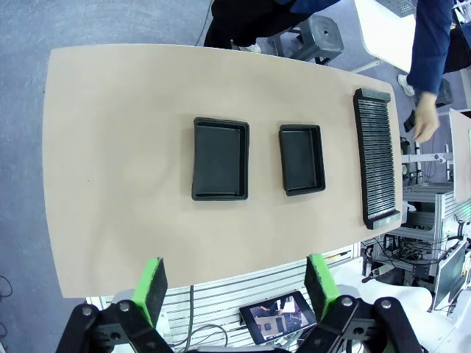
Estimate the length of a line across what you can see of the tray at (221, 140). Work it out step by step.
Real size: about 13.1 cm
Edges: (194, 159), (247, 159)
Apparent size = 247 - 194 = 53 px
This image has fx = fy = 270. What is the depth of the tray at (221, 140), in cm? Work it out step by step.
Depth = focal length * real size / apparent size = 270 * 13.1 / 53 = 66.7 cm
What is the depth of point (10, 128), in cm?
105.4
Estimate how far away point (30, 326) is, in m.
1.092
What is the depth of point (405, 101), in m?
2.395
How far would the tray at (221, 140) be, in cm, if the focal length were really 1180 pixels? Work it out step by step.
Depth = focal length * real size / apparent size = 1180 * 13.1 / 53 = 291.7 cm
